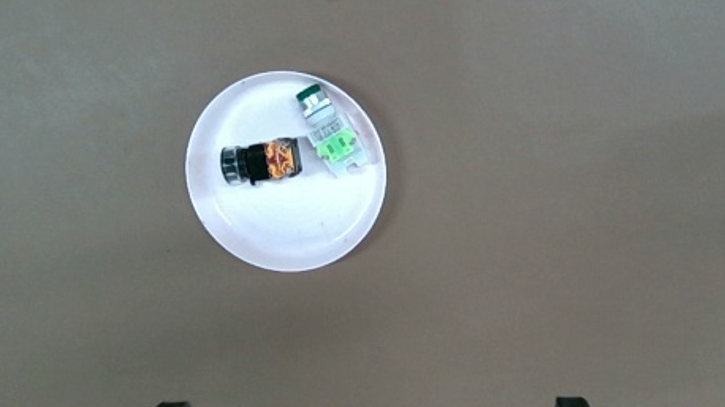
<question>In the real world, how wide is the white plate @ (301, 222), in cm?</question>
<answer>That'd be about 18.5 centimeters.</answer>
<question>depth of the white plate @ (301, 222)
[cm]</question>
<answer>Roughly 58.3 centimeters.</answer>
